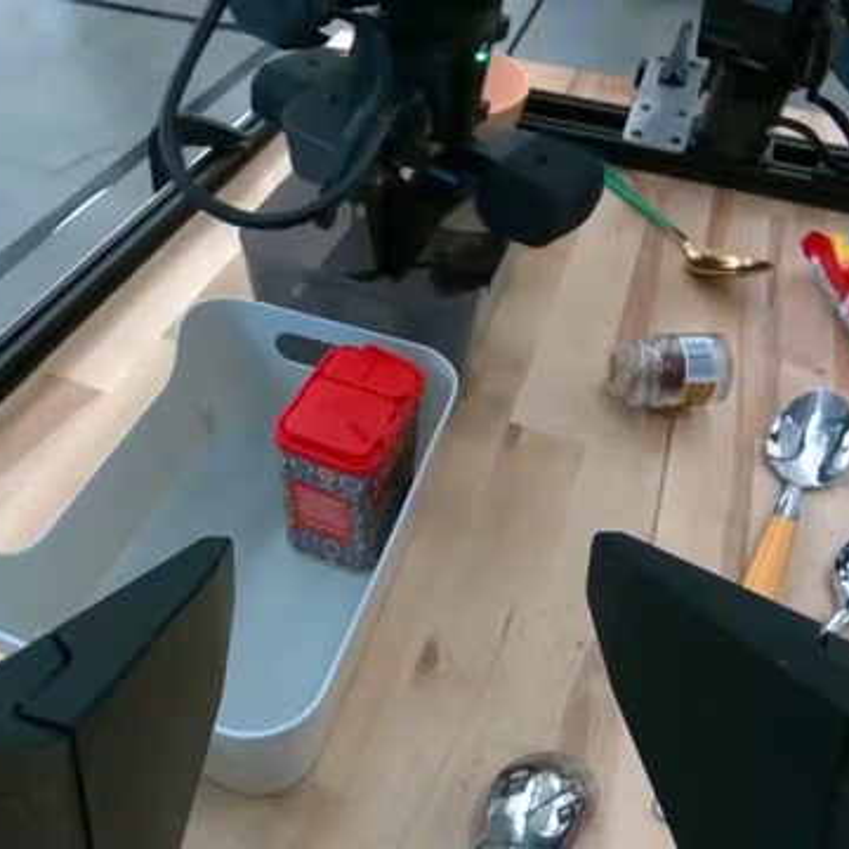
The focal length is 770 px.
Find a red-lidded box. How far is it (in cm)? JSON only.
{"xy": [347, 453], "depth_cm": 30.3}
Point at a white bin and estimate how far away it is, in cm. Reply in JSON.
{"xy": [295, 616], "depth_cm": 34.7}
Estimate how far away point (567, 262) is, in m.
0.540
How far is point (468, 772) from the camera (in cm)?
30.4
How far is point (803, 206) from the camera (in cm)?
59.6
